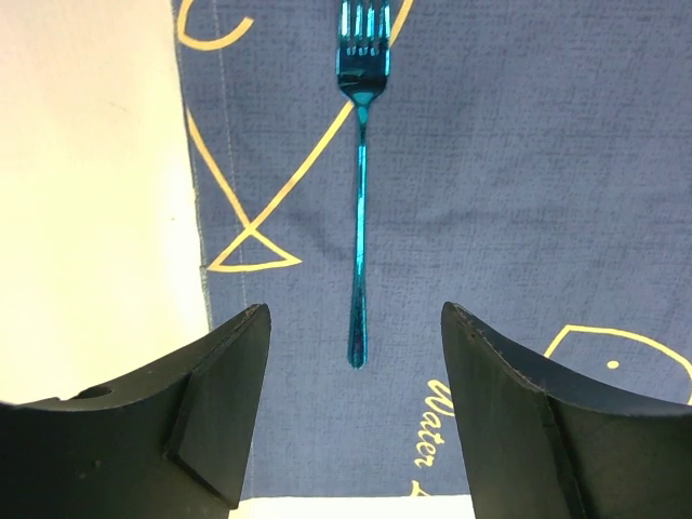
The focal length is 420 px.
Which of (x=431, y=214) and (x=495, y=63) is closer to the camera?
(x=495, y=63)

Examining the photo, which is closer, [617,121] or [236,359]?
[236,359]

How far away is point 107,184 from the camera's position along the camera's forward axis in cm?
21.5

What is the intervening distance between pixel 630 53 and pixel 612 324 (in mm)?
155

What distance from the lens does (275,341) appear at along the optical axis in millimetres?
257

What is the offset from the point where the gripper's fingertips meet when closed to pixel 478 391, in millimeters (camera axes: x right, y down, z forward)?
(30, 13, -45)

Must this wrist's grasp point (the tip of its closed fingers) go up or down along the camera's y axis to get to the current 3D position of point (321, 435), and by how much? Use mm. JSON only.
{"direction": "down", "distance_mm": 102}

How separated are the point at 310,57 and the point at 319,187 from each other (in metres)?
0.06

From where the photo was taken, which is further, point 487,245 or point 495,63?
point 487,245

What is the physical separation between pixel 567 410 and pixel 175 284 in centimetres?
22.4

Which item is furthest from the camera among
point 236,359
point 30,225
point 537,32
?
point 30,225

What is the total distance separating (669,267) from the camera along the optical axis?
0.806ft

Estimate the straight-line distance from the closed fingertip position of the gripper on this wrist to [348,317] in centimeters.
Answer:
10.4

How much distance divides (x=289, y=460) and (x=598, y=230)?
9.91 inches

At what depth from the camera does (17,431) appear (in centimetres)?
4.4

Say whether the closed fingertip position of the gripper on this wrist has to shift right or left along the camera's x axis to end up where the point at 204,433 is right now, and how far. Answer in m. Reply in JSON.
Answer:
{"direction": "left", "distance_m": 0.031}

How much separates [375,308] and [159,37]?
6.90 inches

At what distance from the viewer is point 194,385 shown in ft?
0.27

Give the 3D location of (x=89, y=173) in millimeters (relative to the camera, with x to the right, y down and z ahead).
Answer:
(-133, -44, 213)

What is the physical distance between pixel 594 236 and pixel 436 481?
0.21 metres

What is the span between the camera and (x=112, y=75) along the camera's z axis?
0.636ft

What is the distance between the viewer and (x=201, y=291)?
0.24 m

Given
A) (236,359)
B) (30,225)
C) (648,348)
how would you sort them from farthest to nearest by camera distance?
1. (648,348)
2. (30,225)
3. (236,359)

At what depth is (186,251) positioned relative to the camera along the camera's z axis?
234 mm

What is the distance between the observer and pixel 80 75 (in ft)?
0.64

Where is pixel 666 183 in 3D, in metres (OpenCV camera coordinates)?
(0.170, -0.042, 0.225)

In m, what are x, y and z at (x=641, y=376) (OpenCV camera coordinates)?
(0.194, 0.078, 0.279)
